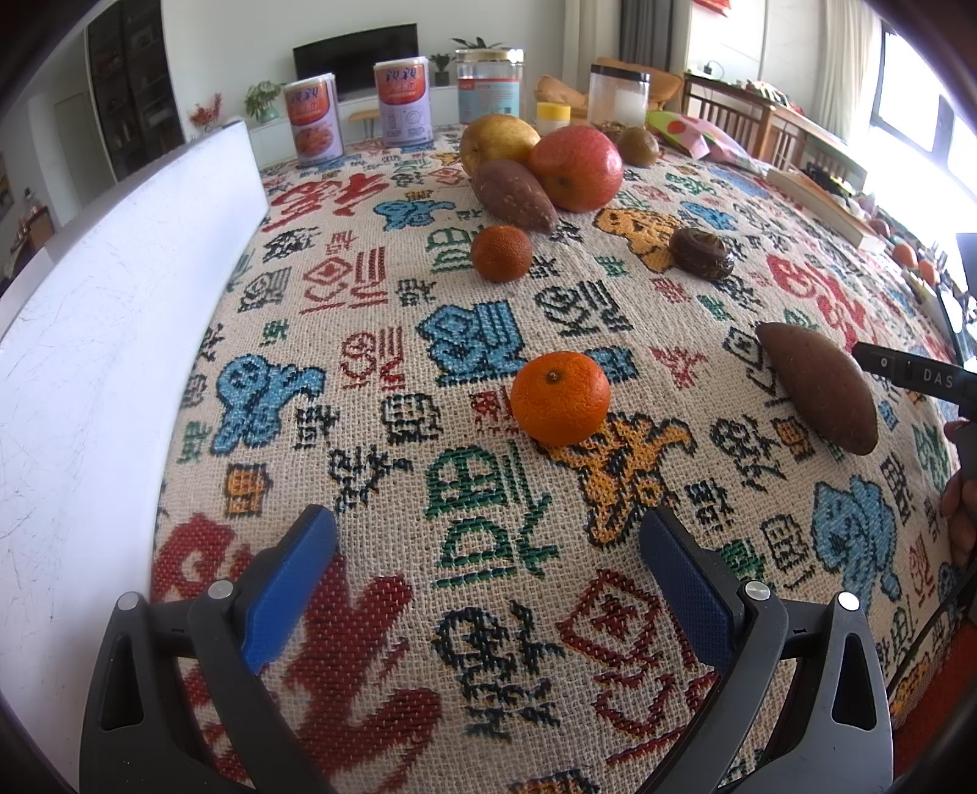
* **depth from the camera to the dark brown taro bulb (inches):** 7.3
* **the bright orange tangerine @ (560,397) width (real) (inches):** 1.3
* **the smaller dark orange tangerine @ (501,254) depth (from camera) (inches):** 6.7
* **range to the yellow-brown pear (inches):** 9.0
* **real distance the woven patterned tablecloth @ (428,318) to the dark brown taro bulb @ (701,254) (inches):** 6.5
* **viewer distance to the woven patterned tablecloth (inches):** 6.8
